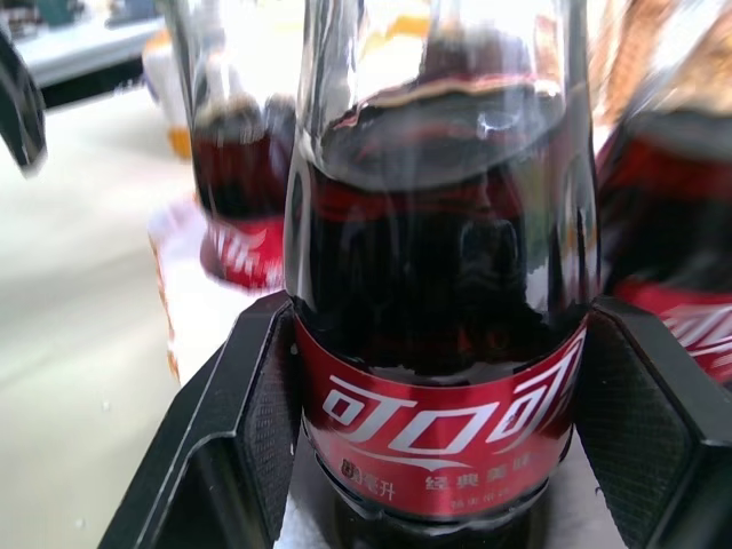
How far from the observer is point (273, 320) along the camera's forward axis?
0.239 ft

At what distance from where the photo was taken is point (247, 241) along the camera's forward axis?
0.422ft

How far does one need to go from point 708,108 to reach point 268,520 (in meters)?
0.102

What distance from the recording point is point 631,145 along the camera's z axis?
0.092 m

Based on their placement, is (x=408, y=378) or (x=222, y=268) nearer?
(x=408, y=378)

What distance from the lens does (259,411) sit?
0.061 meters

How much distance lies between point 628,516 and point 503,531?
2.1cm

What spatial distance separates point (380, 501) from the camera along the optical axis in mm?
73

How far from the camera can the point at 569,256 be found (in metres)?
0.063

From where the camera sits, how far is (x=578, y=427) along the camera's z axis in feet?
0.266

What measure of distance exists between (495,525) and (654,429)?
0.031 metres

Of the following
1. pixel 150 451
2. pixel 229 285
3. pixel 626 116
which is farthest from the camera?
pixel 229 285

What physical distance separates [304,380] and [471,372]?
0.096 ft

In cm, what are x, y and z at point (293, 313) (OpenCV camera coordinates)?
(-1.2, 0.7, 7.6)

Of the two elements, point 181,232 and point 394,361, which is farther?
point 181,232

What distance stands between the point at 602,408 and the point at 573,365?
0.010m

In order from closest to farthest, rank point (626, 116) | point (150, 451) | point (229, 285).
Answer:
point (150, 451) → point (626, 116) → point (229, 285)

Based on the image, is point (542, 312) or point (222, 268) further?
point (222, 268)

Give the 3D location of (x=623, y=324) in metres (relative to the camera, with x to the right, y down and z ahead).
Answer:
(0.041, 0.008, 0.070)

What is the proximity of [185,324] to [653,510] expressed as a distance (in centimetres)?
10.8

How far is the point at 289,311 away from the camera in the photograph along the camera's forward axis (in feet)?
0.252

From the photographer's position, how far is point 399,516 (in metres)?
0.073

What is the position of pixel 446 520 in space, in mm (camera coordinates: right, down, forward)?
(13, 39, 71)
